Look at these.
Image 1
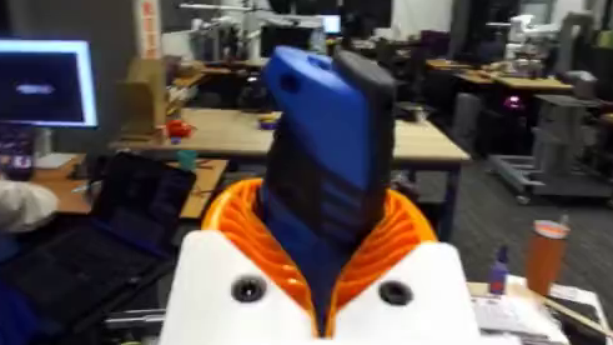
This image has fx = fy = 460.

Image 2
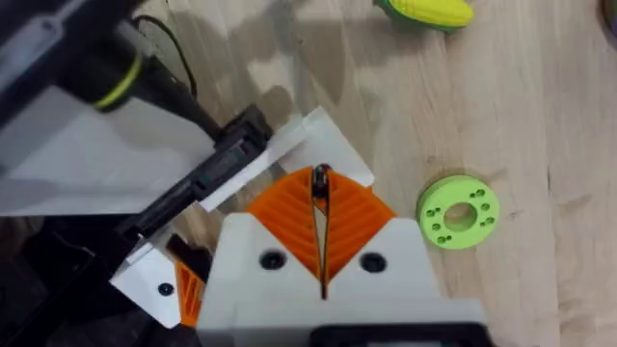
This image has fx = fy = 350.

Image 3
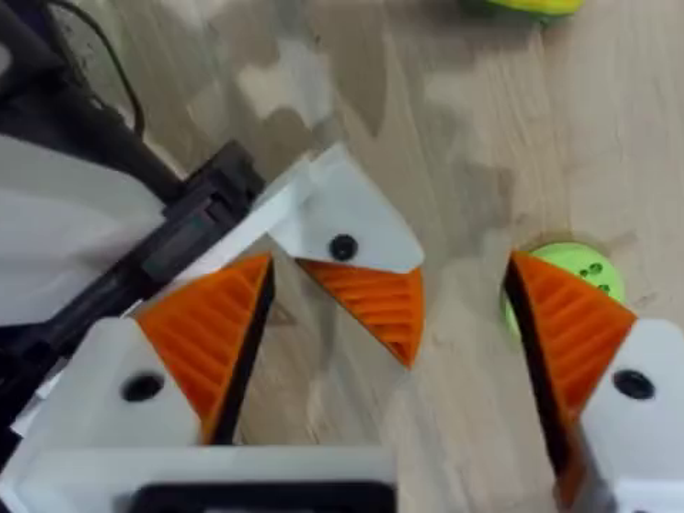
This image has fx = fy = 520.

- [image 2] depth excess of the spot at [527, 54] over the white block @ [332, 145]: 0.5 ft
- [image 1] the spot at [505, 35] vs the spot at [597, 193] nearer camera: the spot at [597, 193]
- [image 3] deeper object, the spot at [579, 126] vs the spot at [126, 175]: the spot at [579, 126]
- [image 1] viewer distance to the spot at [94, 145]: 7.4 ft
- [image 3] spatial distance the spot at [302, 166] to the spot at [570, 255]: 0.8 ft
